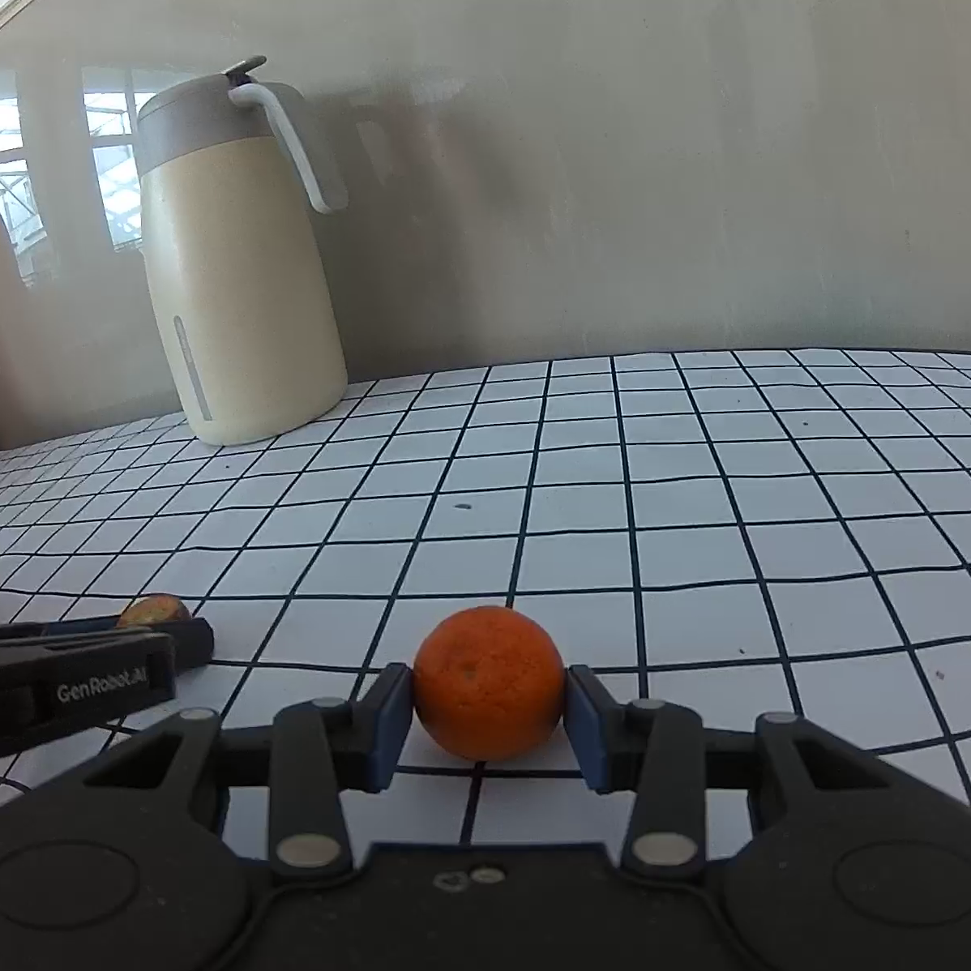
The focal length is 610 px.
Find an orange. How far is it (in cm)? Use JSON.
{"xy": [489, 682], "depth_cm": 13.2}
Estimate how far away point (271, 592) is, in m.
0.252
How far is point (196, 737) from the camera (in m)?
0.079
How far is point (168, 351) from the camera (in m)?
0.383
